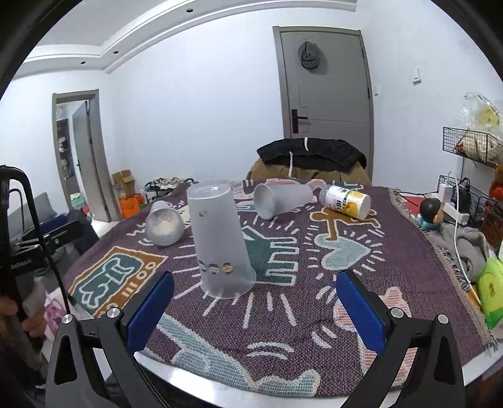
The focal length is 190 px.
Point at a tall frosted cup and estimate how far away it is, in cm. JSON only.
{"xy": [220, 242], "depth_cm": 23.0}
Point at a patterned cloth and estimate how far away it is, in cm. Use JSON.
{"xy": [314, 301], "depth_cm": 23.3}
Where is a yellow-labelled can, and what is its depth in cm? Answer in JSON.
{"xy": [346, 201], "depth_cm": 42.2}
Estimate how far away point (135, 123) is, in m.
1.92
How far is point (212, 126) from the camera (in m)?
1.80
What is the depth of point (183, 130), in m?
1.87
